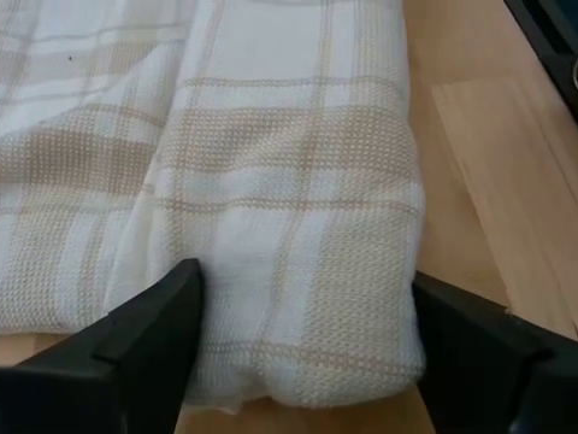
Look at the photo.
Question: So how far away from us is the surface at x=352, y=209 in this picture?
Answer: roughly 3.8 in

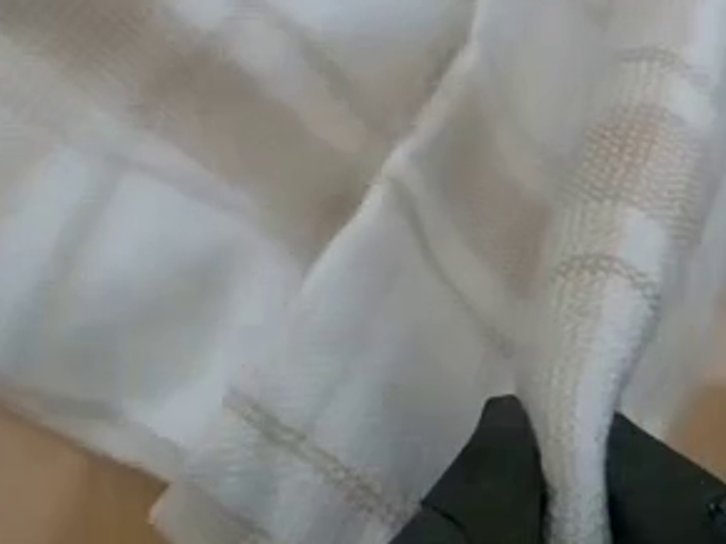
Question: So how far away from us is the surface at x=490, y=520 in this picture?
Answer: roughly 2.7 in

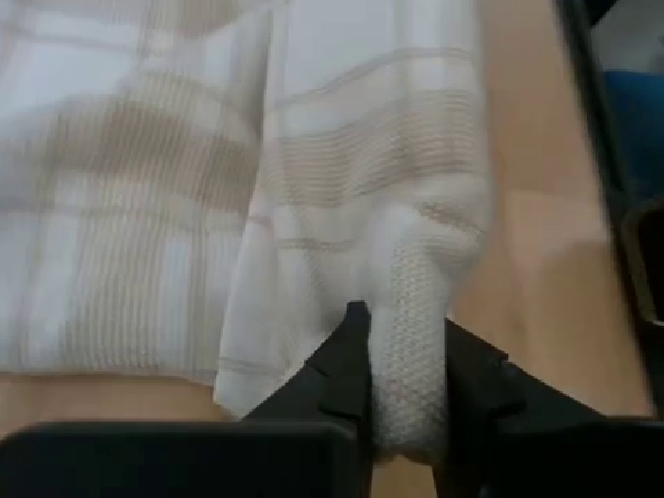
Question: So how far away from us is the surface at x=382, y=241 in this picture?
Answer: roughly 3.7 in

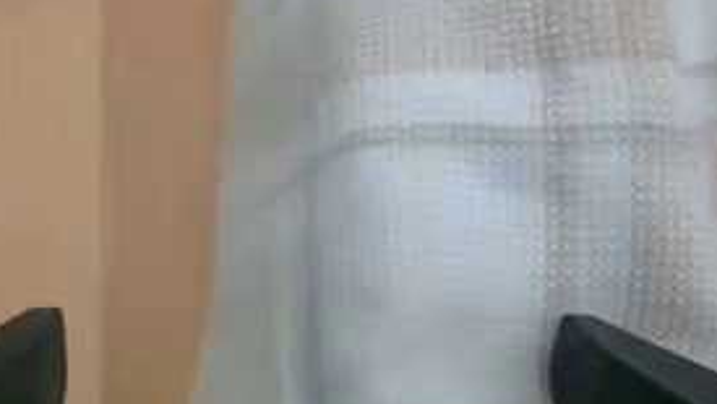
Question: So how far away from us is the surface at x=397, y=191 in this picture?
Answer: roughly 4.8 in

